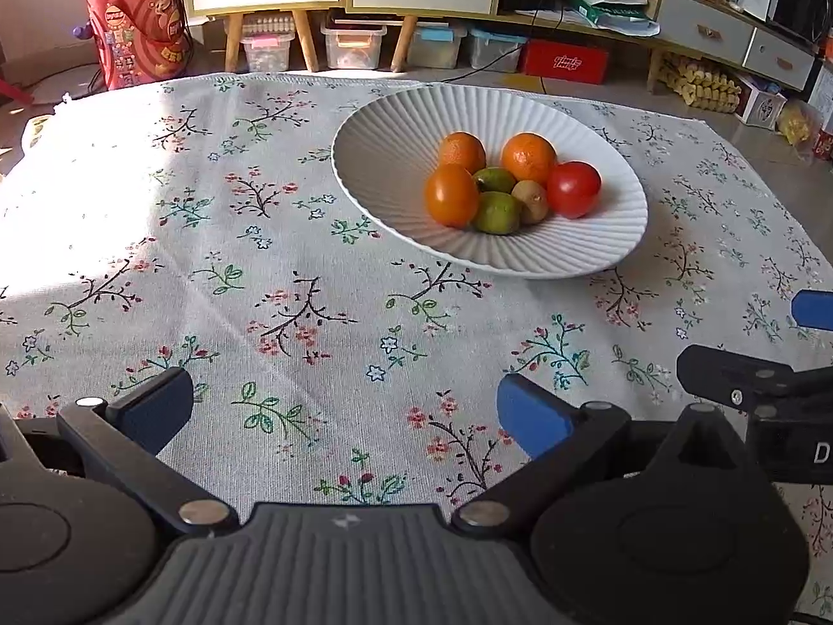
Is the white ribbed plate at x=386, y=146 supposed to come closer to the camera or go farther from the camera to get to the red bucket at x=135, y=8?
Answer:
farther
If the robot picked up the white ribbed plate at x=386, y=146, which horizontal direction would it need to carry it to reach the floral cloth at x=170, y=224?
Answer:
left
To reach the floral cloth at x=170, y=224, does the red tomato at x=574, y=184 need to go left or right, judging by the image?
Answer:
left
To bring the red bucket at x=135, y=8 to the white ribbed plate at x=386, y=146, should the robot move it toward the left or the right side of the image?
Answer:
right
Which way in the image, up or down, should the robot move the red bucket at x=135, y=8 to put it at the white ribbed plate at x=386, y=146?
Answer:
down
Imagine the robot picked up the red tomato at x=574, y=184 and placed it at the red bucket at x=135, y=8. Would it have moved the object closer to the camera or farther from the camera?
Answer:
farther
